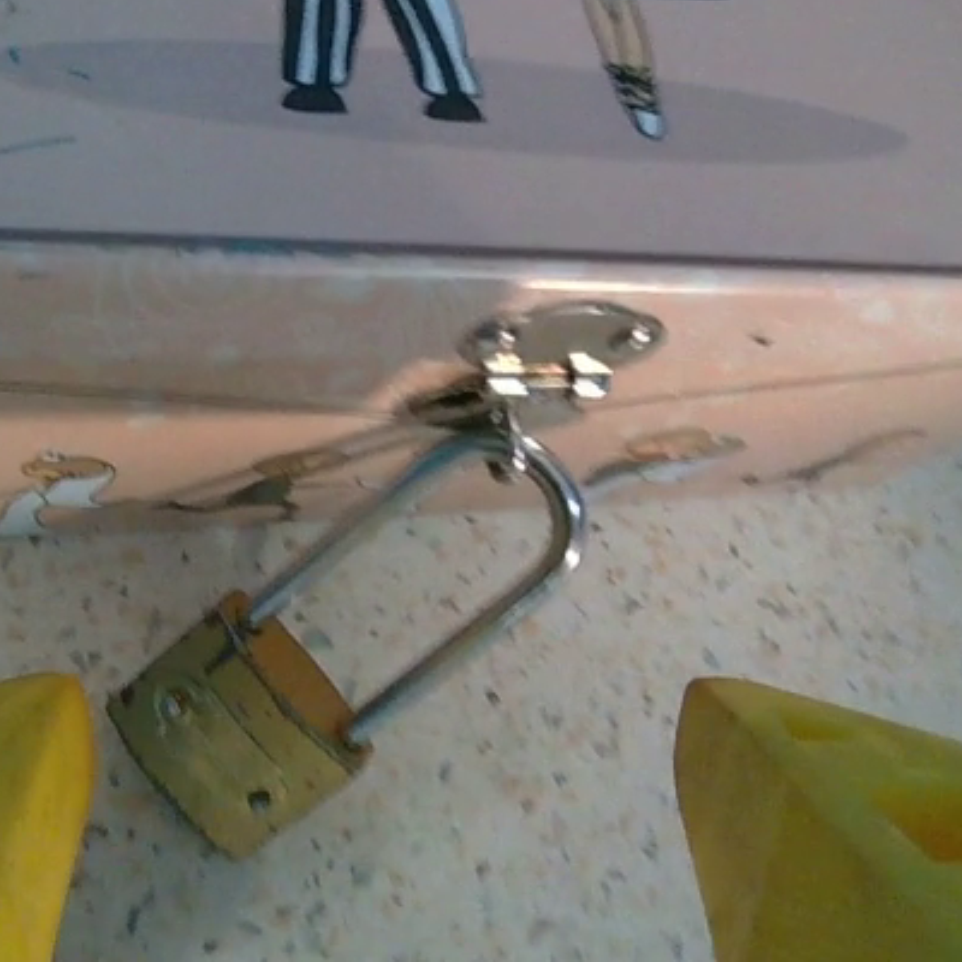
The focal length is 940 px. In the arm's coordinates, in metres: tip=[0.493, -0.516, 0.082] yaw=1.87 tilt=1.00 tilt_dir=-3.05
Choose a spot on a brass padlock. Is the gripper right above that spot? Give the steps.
Brass padlock: pixel (236, 732)
Spot straight below the gripper: (298, 765)
Offset right in the image ~ -0.008 m
Offset up in the image ~ 0.004 m
Image right, in the arm's axes = (cos(yaw), sin(yaw)) = (cos(1.87), sin(1.87)) = (-0.295, 0.956)
Image up, in the arm's axes = (-sin(yaw), cos(yaw)) = (-0.956, -0.295)
Move = offset right * image right + offset up * image up = -0.008 * (-0.295, 0.956) + 0.004 * (-0.956, -0.295) = (-0.001, -0.009) m
Target = tip + move = (0.493, -0.516) + (-0.001, -0.009) = (0.492, -0.525) m
Distance to move = sqrt((-0.001)**2 + (-0.009)**2) = 0.009 m
Lined up (within 0.02 m)? 0.009 < 0.02, so yes
